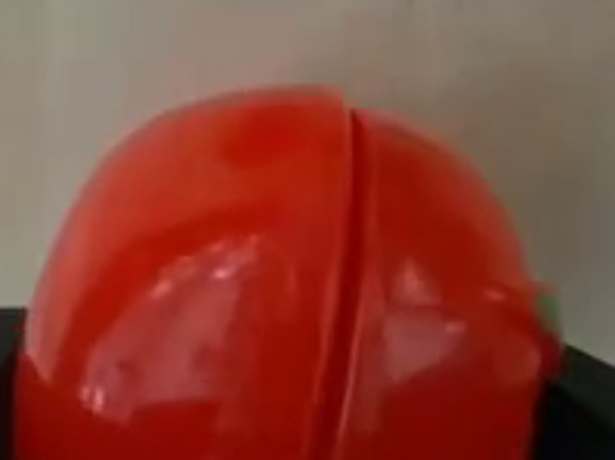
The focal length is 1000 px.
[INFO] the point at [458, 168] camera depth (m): 0.092
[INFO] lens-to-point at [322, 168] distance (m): 0.081
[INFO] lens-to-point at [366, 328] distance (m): 0.078
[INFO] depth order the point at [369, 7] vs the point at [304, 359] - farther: point at [369, 7]
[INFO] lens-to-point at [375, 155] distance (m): 0.084
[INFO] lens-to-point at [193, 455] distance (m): 0.078
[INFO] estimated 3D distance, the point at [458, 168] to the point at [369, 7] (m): 0.033
